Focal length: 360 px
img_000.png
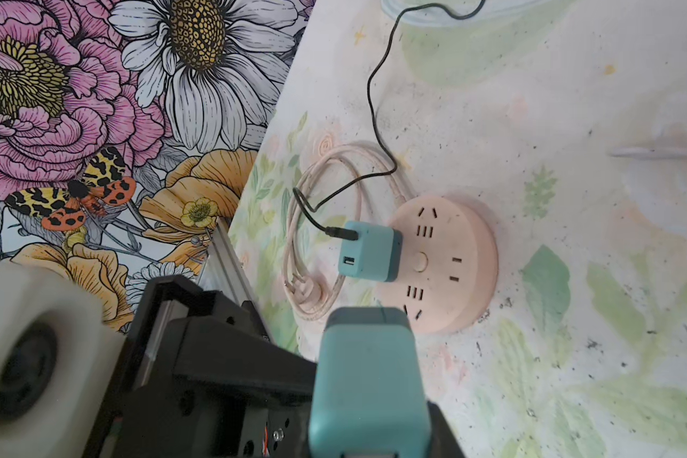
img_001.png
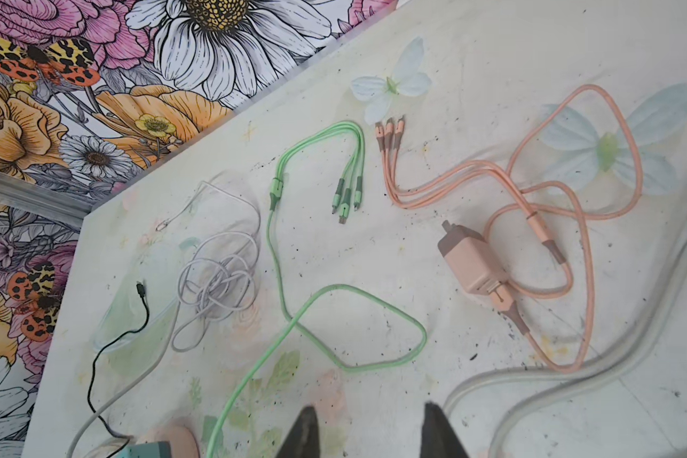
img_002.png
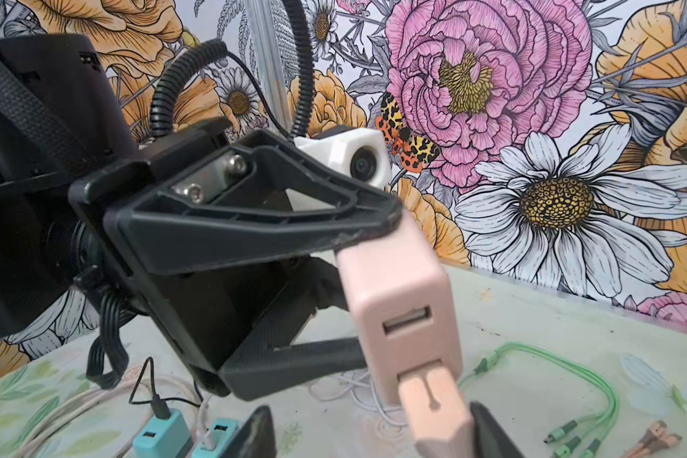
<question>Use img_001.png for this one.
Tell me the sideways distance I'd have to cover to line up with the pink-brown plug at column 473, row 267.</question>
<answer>Should be 76 millimetres to the right.</answer>
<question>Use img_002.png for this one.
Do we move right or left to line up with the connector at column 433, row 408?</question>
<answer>The answer is right.</answer>
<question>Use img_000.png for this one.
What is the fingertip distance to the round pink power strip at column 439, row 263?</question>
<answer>183 millimetres from the fingertips.</answer>
